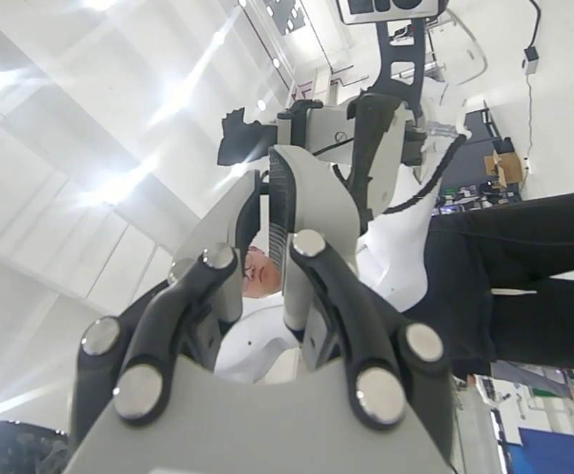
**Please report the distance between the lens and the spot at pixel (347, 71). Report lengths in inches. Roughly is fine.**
approximately 259 in

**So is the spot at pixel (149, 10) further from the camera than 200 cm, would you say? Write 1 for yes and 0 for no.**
1

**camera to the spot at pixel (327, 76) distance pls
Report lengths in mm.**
approximately 6707 mm

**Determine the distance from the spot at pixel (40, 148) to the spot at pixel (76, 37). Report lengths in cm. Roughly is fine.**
approximately 157 cm

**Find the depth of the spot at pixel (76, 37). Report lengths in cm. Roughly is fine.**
approximately 357 cm

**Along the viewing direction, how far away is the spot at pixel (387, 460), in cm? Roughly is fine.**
approximately 6 cm

